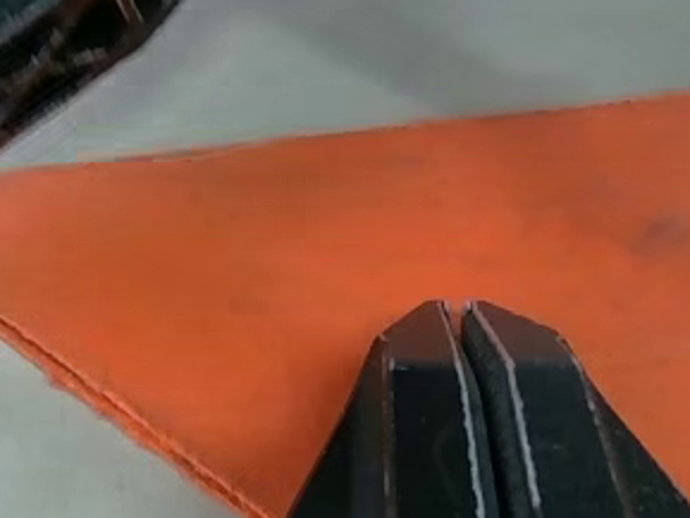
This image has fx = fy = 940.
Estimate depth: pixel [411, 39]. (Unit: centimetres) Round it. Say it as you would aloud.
Fourteen centimetres.
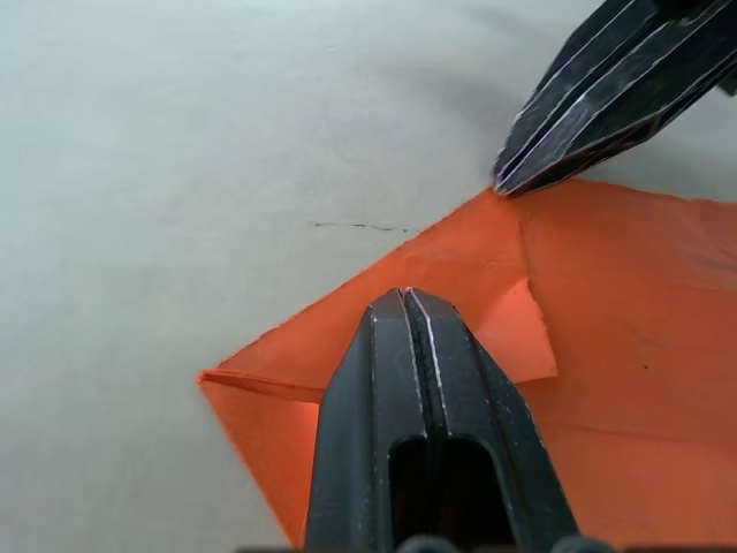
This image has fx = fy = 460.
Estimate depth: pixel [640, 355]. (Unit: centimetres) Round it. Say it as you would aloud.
Ten centimetres.
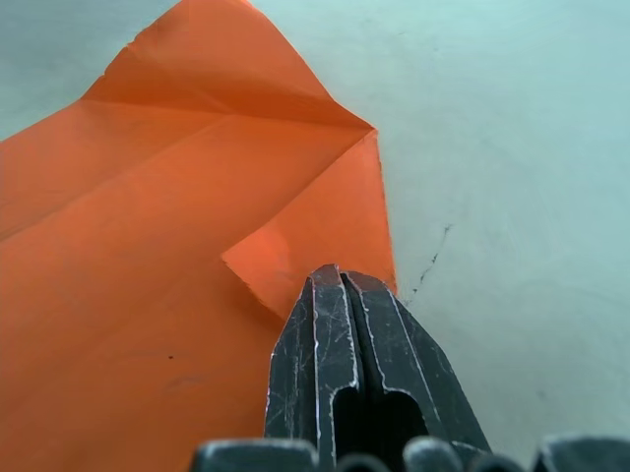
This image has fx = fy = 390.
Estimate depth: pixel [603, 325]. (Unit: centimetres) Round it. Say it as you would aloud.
Eleven centimetres.
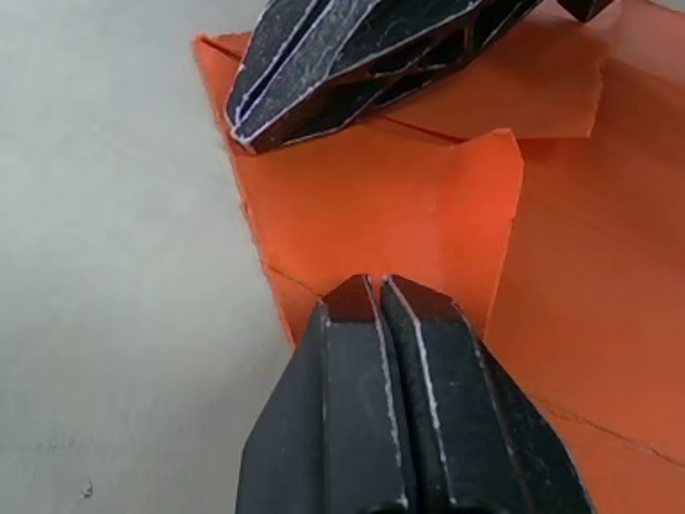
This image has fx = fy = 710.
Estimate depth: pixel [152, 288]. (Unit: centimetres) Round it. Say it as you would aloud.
Eleven centimetres.
